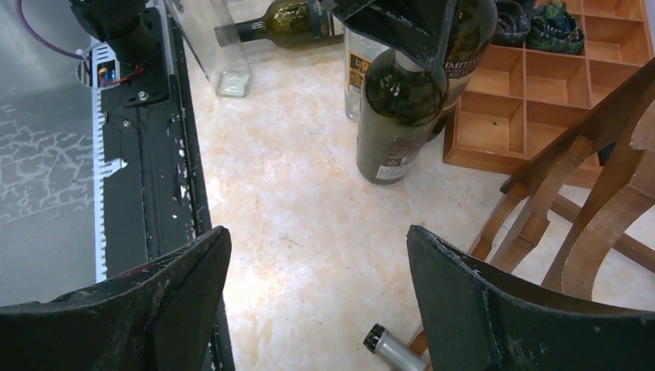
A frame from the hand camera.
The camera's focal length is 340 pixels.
1. A rangefinder aimed at the dark green bottle @ 296,22 accidentally measured the wine bottle @ 403,90 instead. Is the resulting reading for the dark green bottle @ 296,22 too high or too low?
too low
2. If this photo were flipped left-to-right, would the dark green bottle @ 296,22 be to the right or left of the wine bottle @ 403,90?
right
3. Seen from the camera, does reaching the dark green bottle @ 296,22 from its right put the hand between the wine bottle @ 403,90 and the dark green bottle @ 296,22?
yes
